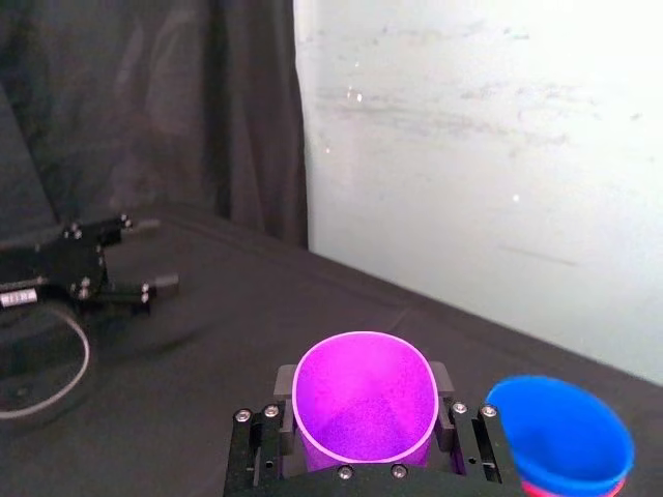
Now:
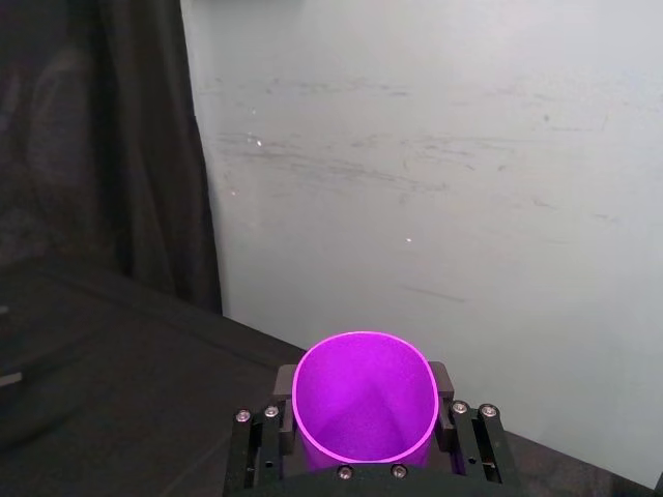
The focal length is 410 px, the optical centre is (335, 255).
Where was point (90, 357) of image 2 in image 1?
[213, 286]
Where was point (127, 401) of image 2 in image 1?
[254, 324]
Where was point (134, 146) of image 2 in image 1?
[238, 99]
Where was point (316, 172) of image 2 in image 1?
[419, 126]
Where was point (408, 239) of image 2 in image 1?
[515, 197]
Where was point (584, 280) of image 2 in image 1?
out of view
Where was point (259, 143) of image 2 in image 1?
[359, 98]
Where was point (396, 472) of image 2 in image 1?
on the gripper
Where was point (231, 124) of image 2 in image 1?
[332, 79]
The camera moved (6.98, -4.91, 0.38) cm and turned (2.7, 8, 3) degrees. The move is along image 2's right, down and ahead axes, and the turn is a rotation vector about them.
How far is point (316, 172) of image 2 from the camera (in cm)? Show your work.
Match in image 1: (419, 126)
Lens distortion: small
Without the rotation = (419, 126) rotated by (-2.7, -8, -3) degrees = (354, 146)
Disparity in x = 354 - 316 = 38 px
Pixels from centre = 354 - 335 = 19 px
Depth = (focal length * move right - pixels from centre * move ahead) / disparity = (410 * 6.98 - 19 * 0.38) / 38 = (2861.8 - 7.22) / 38 = 2854.58 / 38 = 75.1 cm
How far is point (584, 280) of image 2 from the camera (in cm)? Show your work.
Match in image 1: out of view, so can't triangulate
Depth by eye ≈ 56.7 cm
